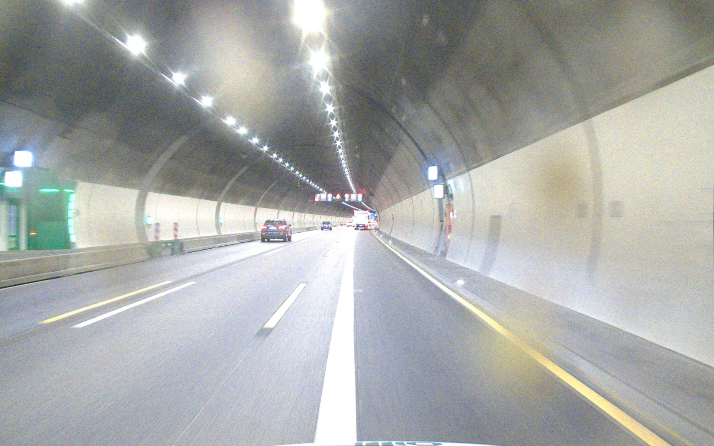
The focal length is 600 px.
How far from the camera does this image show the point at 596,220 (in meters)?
9.76

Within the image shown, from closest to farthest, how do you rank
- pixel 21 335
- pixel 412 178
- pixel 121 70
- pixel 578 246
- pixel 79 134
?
1. pixel 21 335
2. pixel 578 246
3. pixel 121 70
4. pixel 79 134
5. pixel 412 178

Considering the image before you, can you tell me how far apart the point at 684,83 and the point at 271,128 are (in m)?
39.8

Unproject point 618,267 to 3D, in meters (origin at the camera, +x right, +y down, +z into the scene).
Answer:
(3.71, 0.66, 8.70)

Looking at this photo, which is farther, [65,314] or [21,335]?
[65,314]

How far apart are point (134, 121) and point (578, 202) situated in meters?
23.9

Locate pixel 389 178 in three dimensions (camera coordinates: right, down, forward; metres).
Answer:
(2.15, -3.16, 48.21)

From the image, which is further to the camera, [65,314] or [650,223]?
[65,314]

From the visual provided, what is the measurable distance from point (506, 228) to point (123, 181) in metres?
24.1

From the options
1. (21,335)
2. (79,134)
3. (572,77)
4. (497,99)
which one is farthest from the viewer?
(79,134)

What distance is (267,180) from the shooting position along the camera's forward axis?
68.9 metres

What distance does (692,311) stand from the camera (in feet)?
21.9

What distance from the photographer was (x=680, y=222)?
7.27 meters

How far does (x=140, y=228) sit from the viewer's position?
36.0 m

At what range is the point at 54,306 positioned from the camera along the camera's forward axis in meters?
9.28

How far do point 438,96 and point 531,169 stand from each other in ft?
19.1

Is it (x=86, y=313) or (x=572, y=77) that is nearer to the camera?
(x=86, y=313)

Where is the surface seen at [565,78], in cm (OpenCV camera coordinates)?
(331, -219, 978)

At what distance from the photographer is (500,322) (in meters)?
9.34

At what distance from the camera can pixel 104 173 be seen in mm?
29951

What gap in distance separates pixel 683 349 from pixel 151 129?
29.4m

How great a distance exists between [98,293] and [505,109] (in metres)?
9.16

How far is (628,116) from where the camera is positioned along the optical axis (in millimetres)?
8357
